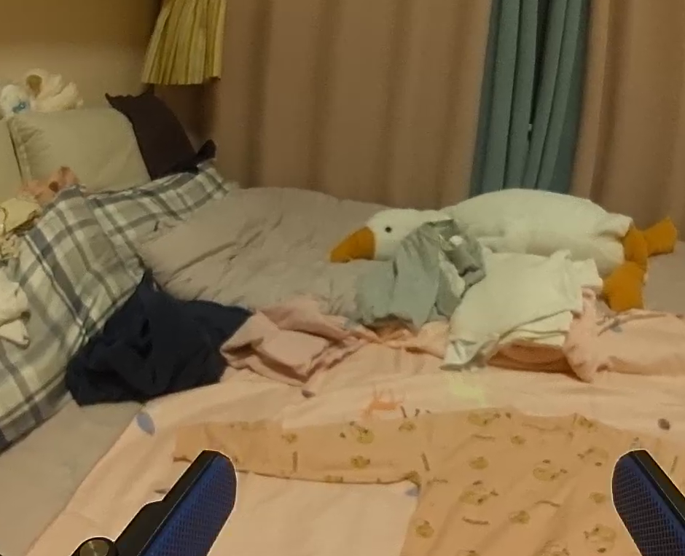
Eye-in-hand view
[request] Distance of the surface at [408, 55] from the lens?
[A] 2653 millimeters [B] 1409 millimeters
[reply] [B] 1409 millimeters
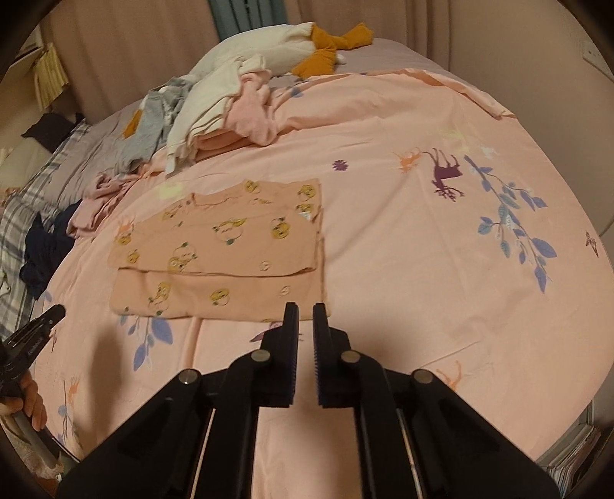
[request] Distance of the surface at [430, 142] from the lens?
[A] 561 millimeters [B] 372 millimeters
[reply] [B] 372 millimeters
